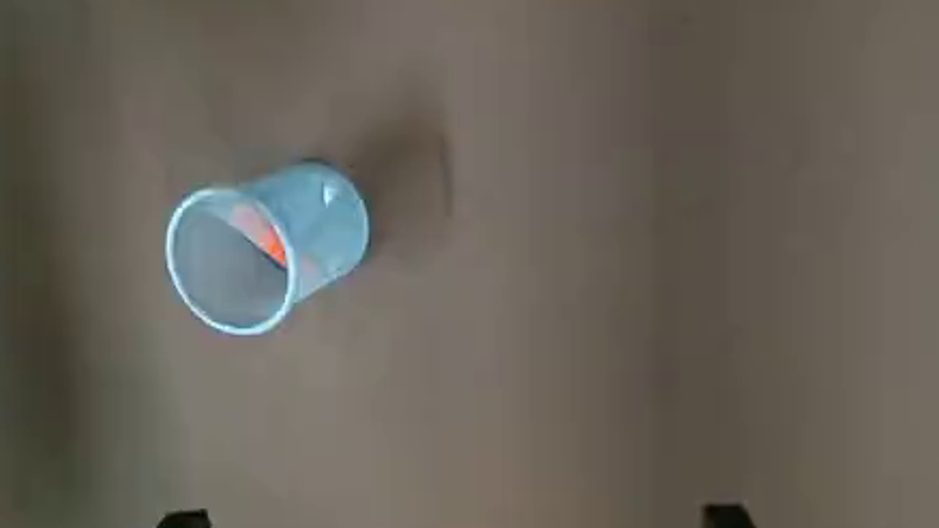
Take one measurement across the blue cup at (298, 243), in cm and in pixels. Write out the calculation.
Real span ≈ 12.7 cm
Opposite edges: (172, 276), (369, 225)
Apparent span = √((369 − 172)² + (276 − 225)²) = 203 px
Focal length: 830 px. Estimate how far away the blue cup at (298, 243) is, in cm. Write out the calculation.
Depth = focal length × real span / apparent span = 830 × 12.7 / 203 = 51.9 cm
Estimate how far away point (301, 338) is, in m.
0.60
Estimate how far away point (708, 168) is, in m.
0.48
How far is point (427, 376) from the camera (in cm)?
57.6
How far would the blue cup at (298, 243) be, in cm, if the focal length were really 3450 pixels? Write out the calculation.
Depth = focal length × real span / apparent span = 3450 × 12.7 / 203 = 215.8 cm
